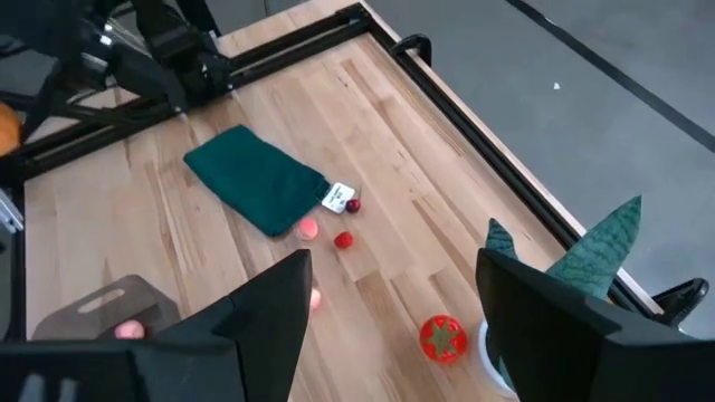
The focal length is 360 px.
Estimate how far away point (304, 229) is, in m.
0.535
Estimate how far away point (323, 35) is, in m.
0.787
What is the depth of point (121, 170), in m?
0.657
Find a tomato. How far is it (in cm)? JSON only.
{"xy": [442, 335], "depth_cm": 41.5}
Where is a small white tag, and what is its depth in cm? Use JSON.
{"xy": [341, 193], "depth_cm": 57.3}
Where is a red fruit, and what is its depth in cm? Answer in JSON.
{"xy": [343, 240], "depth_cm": 52.2}
